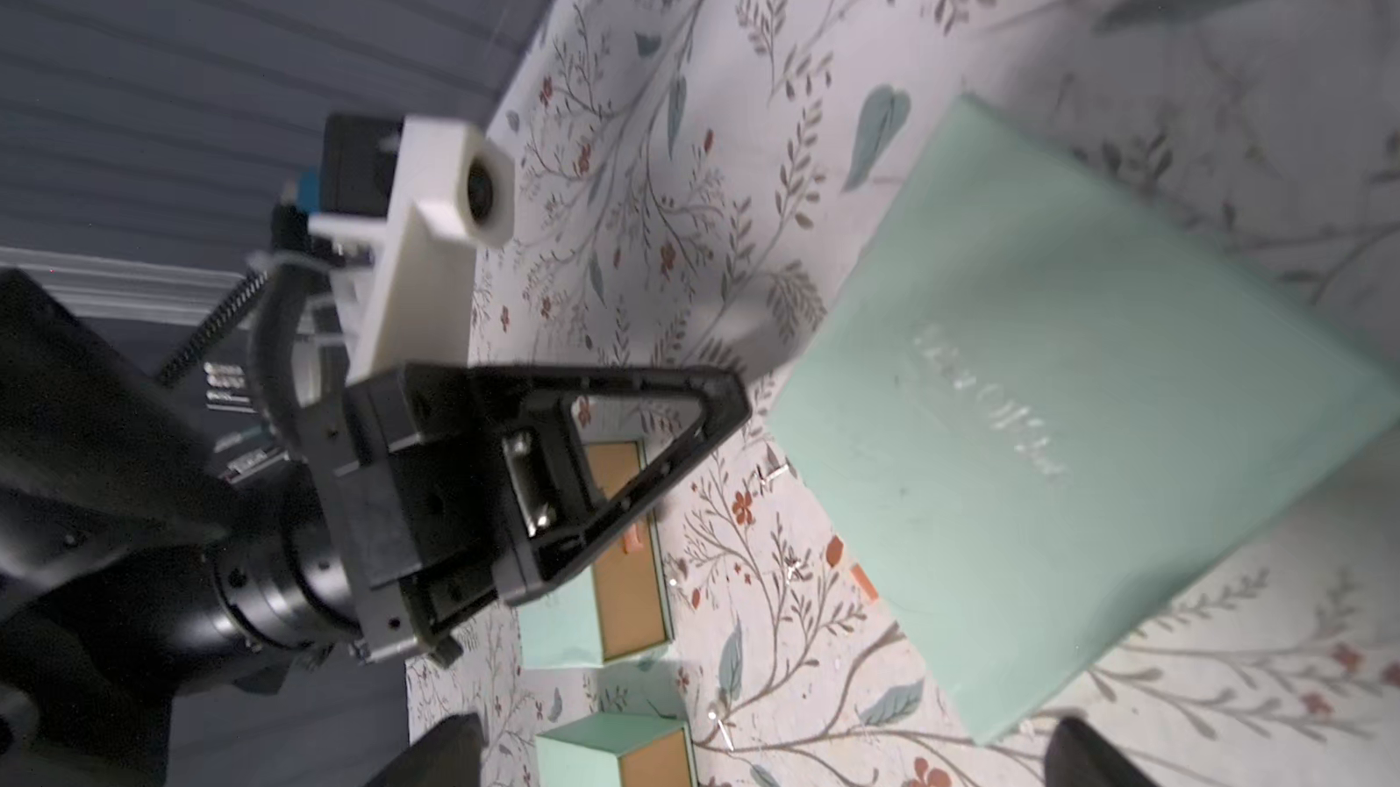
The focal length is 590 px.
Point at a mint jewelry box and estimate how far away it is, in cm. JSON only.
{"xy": [1089, 408], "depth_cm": 10.1}
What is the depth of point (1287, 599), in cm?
11.2
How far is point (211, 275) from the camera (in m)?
0.662
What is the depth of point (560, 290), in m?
0.355
